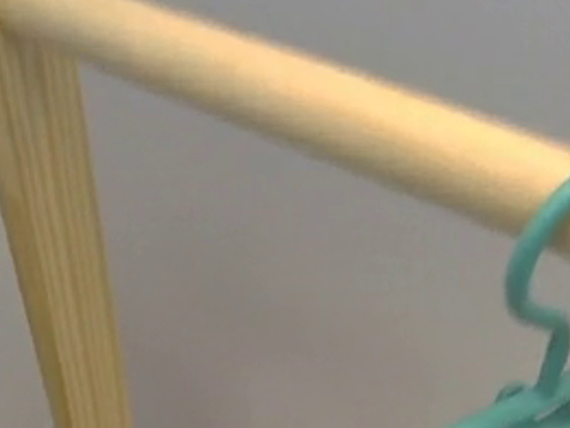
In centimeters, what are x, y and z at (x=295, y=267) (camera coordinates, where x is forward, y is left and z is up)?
(61.1, -0.8, -3.9)

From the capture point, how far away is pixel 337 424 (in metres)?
0.70

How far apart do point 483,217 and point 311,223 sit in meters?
0.35

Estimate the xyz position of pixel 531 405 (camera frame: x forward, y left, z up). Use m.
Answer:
(0.265, -0.078, -0.060)

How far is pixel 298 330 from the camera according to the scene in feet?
2.12

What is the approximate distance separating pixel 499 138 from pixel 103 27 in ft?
0.46

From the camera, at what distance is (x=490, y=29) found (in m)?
0.52

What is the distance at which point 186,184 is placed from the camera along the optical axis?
581 mm

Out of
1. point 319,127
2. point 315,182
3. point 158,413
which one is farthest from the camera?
point 158,413

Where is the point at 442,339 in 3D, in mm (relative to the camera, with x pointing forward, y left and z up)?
(629, -117, -94)

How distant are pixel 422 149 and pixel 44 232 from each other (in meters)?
0.20

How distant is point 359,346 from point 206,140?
0.659 ft

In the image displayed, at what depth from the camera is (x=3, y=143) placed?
34.9cm

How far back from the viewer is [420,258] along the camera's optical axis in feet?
1.94

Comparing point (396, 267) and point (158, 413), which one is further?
point (158, 413)

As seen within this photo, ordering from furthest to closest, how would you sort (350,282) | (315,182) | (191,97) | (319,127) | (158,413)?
(158,413)
(350,282)
(315,182)
(191,97)
(319,127)

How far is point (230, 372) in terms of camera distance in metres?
0.68

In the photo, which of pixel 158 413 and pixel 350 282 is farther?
pixel 158 413

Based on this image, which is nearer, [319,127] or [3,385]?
[319,127]

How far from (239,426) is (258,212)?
22.6 cm

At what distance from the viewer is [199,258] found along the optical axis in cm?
61.7

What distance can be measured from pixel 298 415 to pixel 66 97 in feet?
1.37

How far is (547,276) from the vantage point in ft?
1.94
